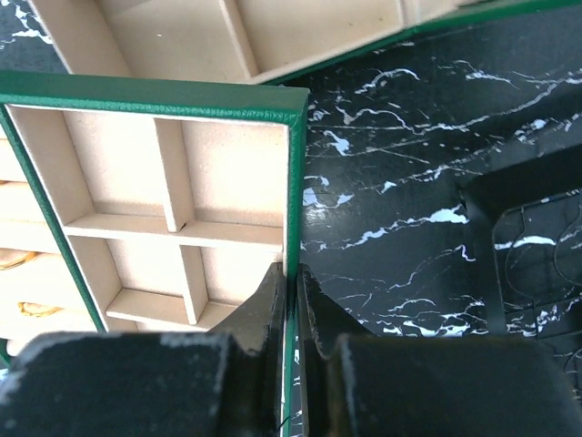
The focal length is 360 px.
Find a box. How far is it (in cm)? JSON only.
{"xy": [166, 182], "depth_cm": 11.7}
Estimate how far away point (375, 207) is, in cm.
27.3
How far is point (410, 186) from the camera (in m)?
0.263
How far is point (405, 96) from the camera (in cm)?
23.4
